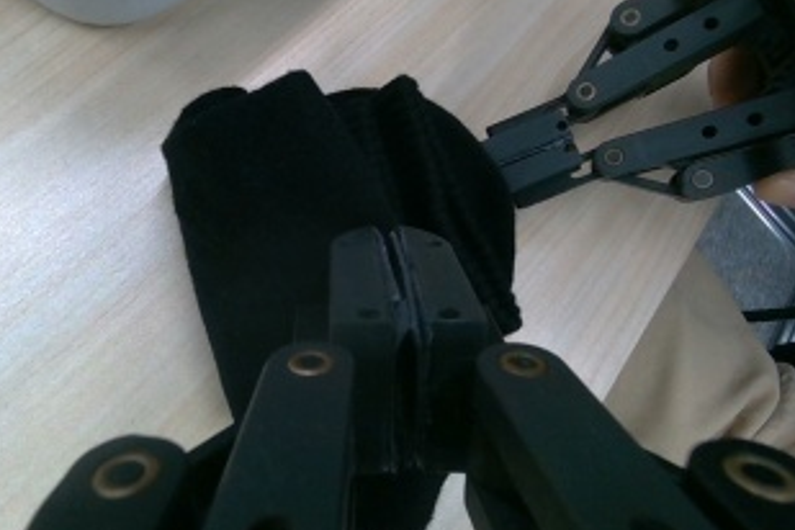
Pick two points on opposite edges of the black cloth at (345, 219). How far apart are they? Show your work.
True size ≈ 8.4 cm
Endpoints: (190, 265), (498, 175)
Apparent size = √((498 - 190)² + (265 - 175)²) = 321 px
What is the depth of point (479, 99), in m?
0.199
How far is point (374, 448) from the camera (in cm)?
8.0
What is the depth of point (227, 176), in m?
0.133
